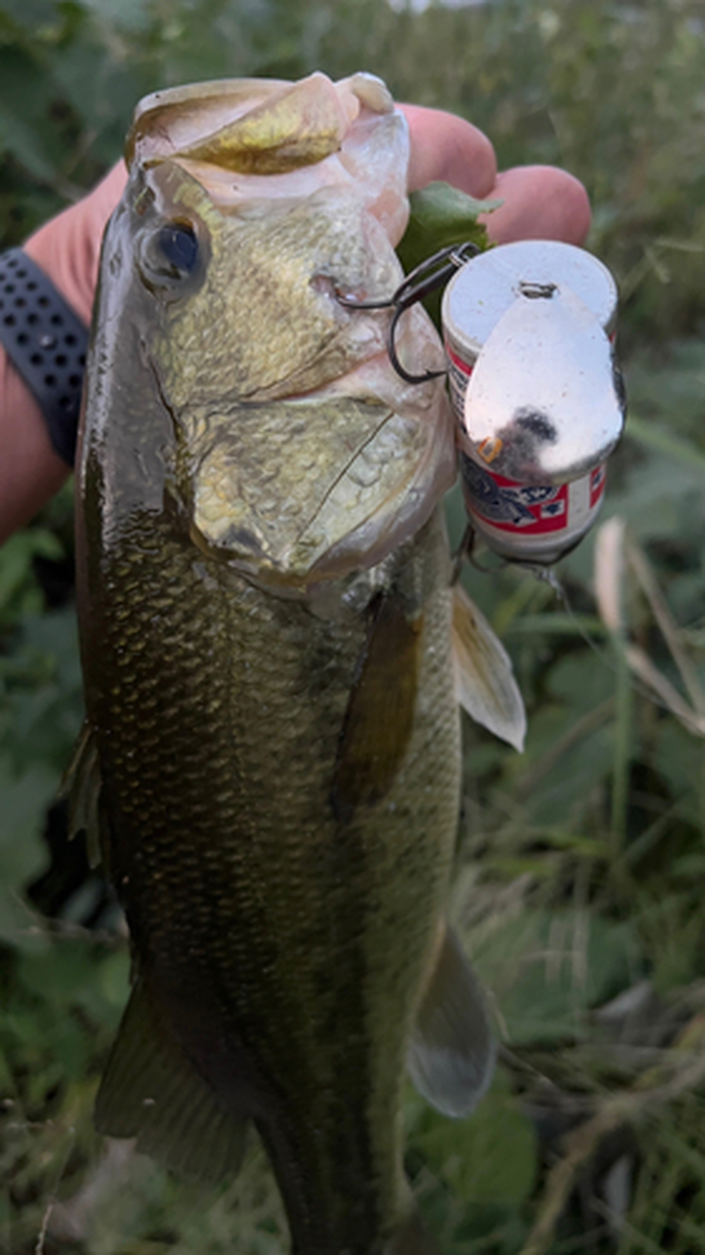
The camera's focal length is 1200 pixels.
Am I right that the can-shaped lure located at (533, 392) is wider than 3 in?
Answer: No
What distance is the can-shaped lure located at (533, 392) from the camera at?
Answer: Close to 8.2 in.
